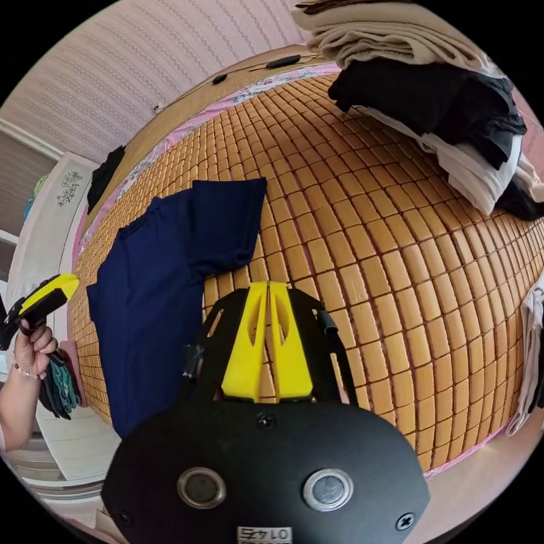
[request] How far is it from the surface at (148, 263) over to the surface at (247, 225) in cm? Digits only.
[reply] 24.0
[request] Tell me the distance between the camera and the surface at (247, 225). Report lengths in cm. Digits only.
[reply] 23.8
[request] Find the depth of the surface at (207, 375). Report lengths in cm. Digits only.
[reply] 5.9
[request] For this image, determine the depth of the surface at (150, 251). Report lengths in cm. Digits only.
[reply] 32.3
[request] What's the range from the camera to the surface at (364, 364) in cm? Digits only.
[reply] 14.6
[request] Depth reading at the surface at (148, 263) in cm? Digits only.
[reply] 31.6
